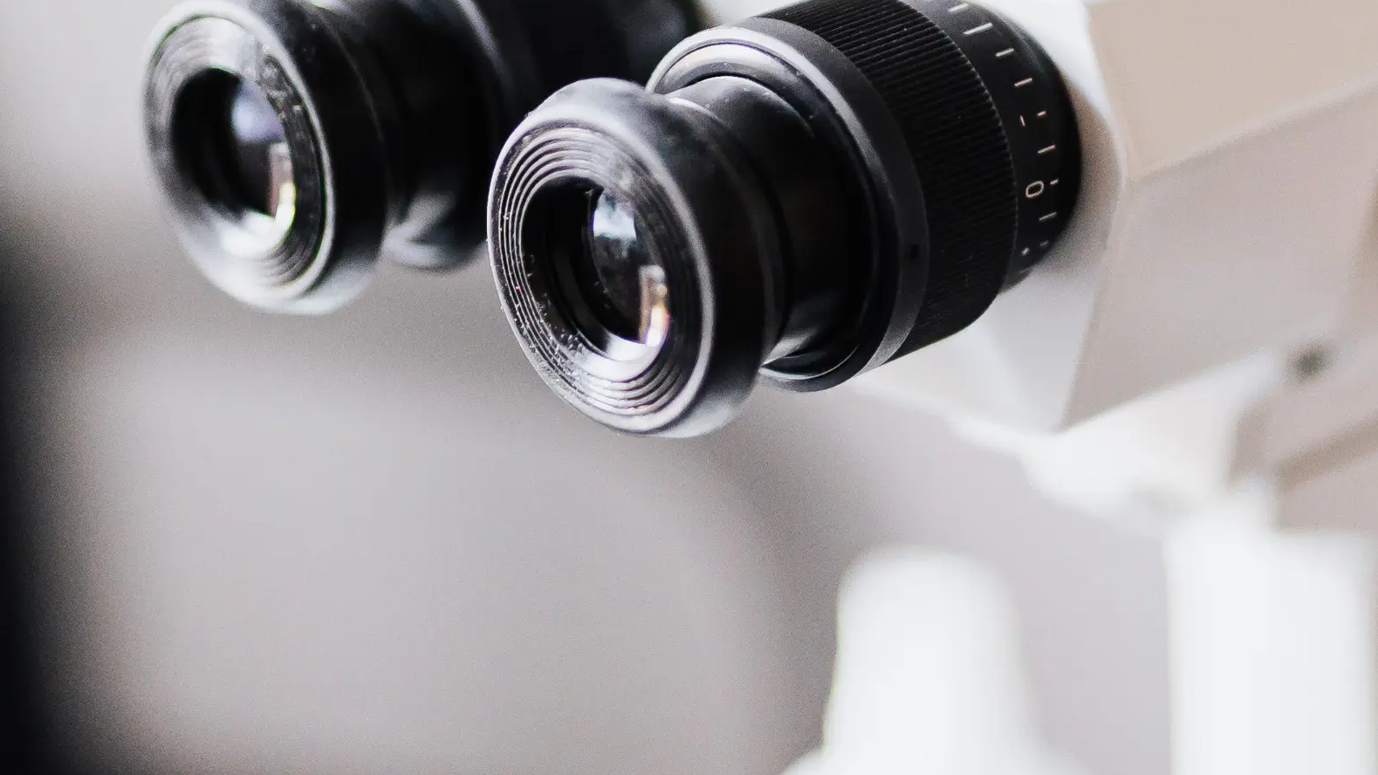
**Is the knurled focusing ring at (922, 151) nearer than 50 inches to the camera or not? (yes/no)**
Yes

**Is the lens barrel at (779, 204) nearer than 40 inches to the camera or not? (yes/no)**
Yes

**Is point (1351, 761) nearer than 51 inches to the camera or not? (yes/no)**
Yes

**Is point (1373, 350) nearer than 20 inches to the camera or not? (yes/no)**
No

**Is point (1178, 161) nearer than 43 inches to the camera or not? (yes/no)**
Yes

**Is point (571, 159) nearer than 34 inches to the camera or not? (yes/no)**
Yes

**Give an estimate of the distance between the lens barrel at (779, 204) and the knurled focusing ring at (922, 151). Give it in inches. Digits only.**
0.6

